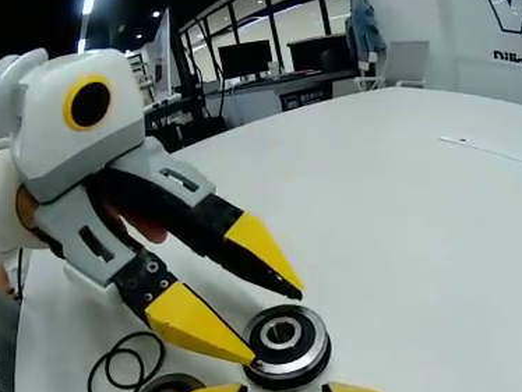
Question: camera distance: the spot at pixel (303, 63) less than the metal wheel at (285, 346)? Format: JSON
Answer: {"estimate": false}

Question: The spot at pixel (349, 70) is how far from the camera in feet? Format: JSON
Answer: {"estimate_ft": 7.7}

Question: Give me the range from the camera to the spot at pixel (293, 101). In feet, please. Format: JSON
Answer: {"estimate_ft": 7.2}

Question: How far back from the lens is the spot at pixel (422, 229) in feet? Format: JSON
Answer: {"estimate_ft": 0.6}

Question: In this picture, how far from the camera is the spot at pixel (106, 197) in feet? Format: JSON
Answer: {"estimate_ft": 0.5}

Question: Measured from the camera, is the spot at pixel (352, 67) farther than the spot at pixel (261, 131)? Format: JSON
Answer: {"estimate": true}

